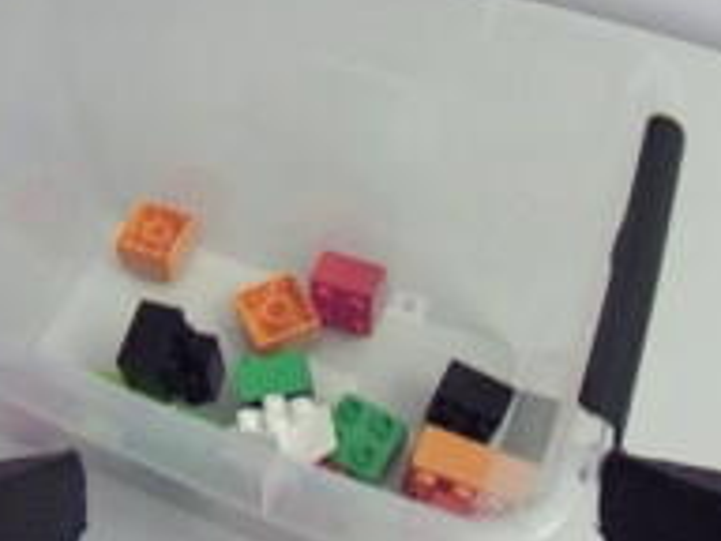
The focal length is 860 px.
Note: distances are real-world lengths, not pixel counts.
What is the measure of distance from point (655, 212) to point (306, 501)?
0.402 feet

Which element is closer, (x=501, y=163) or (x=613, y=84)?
(x=613, y=84)

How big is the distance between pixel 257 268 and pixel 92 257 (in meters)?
0.090

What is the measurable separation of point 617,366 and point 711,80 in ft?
1.283

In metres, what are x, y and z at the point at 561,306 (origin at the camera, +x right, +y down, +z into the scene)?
(0.086, 0.015, 0.361)

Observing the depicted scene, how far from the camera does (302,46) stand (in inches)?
12.86

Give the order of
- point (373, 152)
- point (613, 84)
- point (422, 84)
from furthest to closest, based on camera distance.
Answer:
point (373, 152) > point (422, 84) > point (613, 84)

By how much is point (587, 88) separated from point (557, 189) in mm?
48

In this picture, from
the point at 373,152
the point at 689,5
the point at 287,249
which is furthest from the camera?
the point at 689,5

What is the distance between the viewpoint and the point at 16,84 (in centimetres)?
35.3

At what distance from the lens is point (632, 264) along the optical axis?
0.713ft

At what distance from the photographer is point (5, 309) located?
1.259 feet

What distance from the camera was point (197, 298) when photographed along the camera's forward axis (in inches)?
16.85

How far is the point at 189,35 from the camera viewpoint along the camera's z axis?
0.343 metres

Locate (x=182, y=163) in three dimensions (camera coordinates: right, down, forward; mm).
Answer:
(-86, -51, 402)

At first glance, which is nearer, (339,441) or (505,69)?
(505,69)

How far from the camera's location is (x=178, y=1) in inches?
13.11

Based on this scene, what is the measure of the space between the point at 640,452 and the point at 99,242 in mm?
295

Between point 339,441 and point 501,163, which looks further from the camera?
point 339,441

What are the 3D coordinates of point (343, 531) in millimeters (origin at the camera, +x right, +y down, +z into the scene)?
(-4, 60, 191)

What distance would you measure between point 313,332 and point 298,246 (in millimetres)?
46

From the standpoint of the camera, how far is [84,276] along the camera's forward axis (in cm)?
43.7

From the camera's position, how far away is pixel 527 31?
28.5 cm
